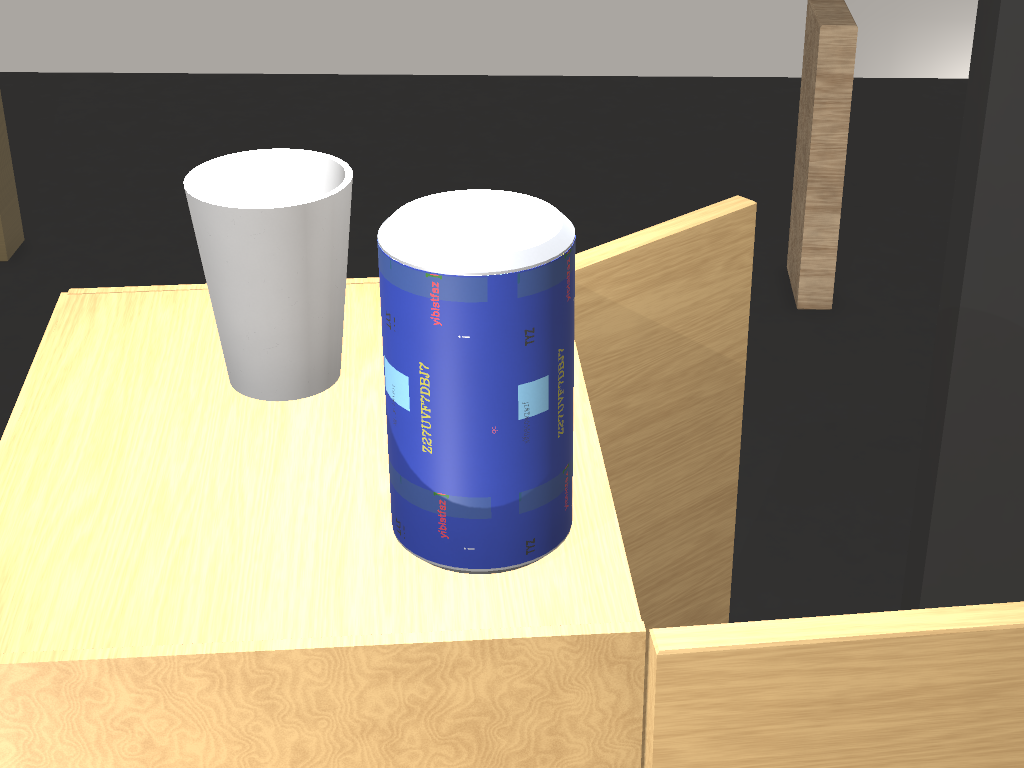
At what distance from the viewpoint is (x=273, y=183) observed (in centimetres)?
69.7

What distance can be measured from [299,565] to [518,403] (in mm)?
105

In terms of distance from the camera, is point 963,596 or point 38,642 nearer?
point 38,642

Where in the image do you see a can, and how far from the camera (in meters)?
(479,377), 0.531 meters

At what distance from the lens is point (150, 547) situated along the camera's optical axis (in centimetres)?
58.9

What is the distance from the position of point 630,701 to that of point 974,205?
5.146 feet

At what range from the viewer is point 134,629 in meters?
0.546

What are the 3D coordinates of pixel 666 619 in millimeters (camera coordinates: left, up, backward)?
(-92, -140, -967)

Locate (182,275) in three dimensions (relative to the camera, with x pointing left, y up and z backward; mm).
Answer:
(788, 259, -3883)

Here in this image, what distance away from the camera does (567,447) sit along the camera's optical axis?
568 millimetres

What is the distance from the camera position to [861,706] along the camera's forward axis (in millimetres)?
553

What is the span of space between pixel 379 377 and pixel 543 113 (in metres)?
4.291

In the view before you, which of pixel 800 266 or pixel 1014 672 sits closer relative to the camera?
pixel 1014 672

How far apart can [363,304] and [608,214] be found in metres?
3.468

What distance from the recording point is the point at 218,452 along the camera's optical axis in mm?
649

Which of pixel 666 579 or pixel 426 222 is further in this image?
pixel 666 579

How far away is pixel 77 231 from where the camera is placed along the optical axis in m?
4.128

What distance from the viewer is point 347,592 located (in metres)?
0.564
